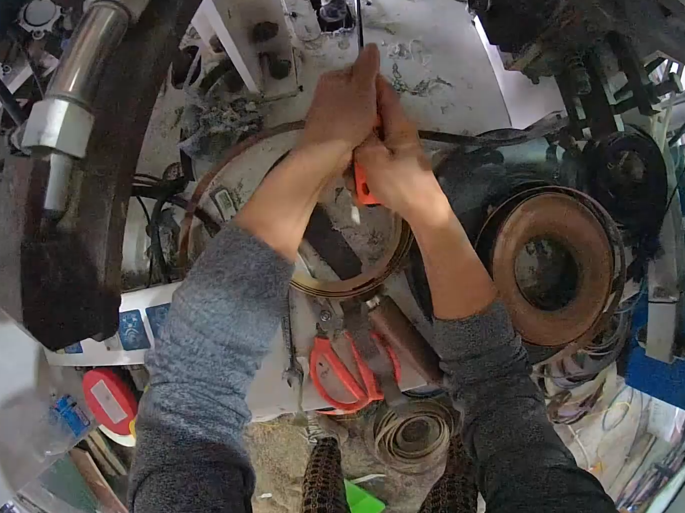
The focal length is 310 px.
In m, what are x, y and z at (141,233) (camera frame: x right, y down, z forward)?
(-0.269, -0.027, 0.348)

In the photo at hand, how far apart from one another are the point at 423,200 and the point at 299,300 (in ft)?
0.628

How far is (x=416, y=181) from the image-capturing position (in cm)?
23.9

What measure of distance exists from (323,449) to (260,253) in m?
0.795

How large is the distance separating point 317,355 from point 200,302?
20.3 cm

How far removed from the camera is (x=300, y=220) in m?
0.221

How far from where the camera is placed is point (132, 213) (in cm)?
35.0

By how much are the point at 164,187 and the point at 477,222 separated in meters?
0.366

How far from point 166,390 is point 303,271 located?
0.213 metres

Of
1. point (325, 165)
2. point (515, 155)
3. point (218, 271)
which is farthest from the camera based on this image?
point (515, 155)

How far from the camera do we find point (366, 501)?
847mm

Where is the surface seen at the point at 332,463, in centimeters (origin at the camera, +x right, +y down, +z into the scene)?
(-4.0, 56.9, 70.8)

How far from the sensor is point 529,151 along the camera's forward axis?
0.322 meters

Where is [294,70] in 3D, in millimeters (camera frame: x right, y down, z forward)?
(-65, -234, 337)

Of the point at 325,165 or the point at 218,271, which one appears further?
the point at 325,165

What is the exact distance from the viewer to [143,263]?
1.151 ft

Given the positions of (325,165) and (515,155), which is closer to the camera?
(325,165)

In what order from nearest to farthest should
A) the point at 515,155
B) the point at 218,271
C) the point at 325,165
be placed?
the point at 218,271, the point at 325,165, the point at 515,155

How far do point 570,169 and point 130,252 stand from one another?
61.5 centimetres

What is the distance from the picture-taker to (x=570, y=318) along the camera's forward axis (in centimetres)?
28.2

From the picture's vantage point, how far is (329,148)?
0.223m

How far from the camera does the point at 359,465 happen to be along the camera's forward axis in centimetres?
93.7
